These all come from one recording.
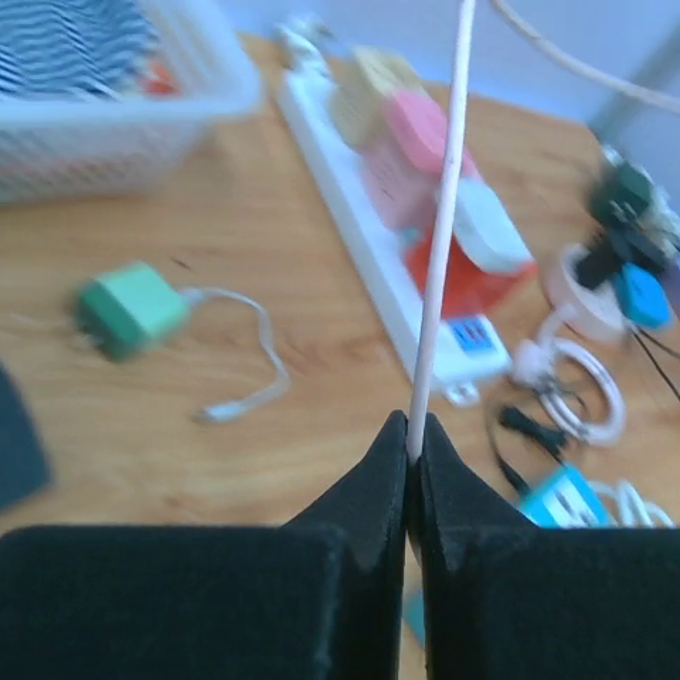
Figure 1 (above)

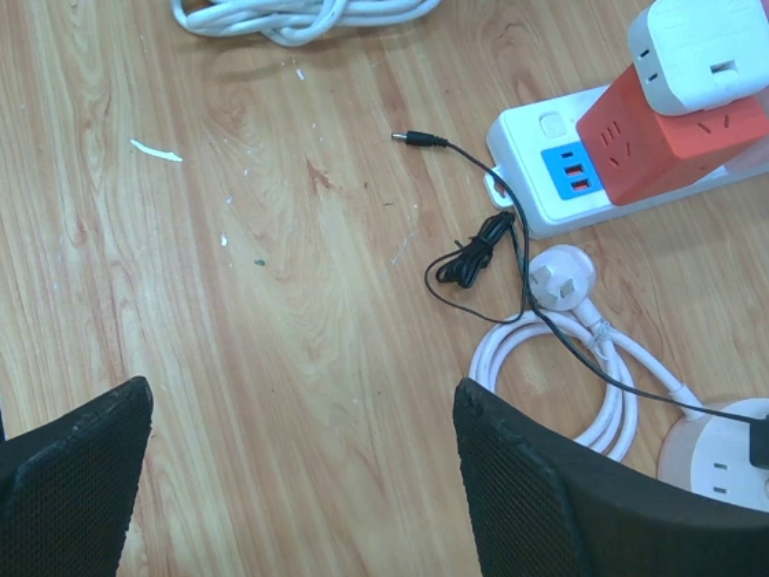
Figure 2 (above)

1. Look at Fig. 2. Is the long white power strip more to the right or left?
Right
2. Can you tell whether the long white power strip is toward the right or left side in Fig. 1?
Right
